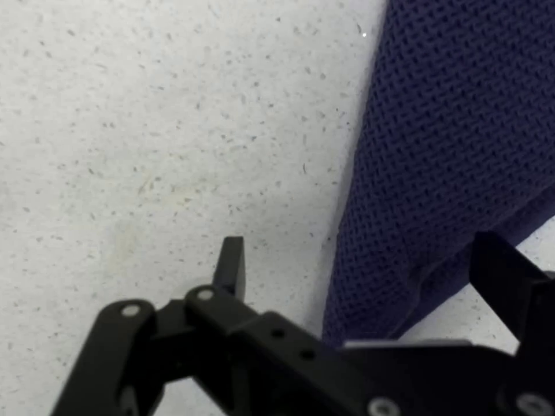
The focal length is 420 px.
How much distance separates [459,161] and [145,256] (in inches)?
6.10

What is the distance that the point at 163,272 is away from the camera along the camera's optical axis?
0.720ft

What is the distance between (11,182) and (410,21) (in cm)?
18.7

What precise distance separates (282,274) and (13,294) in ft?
0.457

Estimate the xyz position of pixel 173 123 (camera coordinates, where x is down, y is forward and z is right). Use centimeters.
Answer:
(-3.8, 18.9, -4.7)

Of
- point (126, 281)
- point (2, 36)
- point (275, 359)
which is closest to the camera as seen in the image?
point (275, 359)

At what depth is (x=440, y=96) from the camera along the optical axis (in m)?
0.167

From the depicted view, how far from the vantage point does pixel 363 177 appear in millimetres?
181

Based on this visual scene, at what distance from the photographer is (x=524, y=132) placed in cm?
17.3

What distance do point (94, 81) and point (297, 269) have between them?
0.433 feet

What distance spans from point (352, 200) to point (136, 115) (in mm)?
103

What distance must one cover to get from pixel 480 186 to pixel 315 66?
87 millimetres

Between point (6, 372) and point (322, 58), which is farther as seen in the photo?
point (6, 372)

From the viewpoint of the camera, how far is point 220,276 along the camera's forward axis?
12.9cm

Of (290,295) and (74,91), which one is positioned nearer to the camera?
(74,91)

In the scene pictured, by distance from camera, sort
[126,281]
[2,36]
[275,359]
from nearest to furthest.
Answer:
[275,359] < [2,36] < [126,281]

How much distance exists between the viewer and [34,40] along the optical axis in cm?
17.2

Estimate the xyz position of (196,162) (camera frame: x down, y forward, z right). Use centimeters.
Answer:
(-2.1, 19.7, -3.8)

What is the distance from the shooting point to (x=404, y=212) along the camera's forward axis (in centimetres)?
18.0

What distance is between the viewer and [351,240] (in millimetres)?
189

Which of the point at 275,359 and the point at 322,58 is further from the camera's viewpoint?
the point at 322,58

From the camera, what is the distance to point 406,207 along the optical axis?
0.589 feet

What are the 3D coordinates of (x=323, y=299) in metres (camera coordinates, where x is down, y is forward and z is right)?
(0.050, 0.233, 0.025)
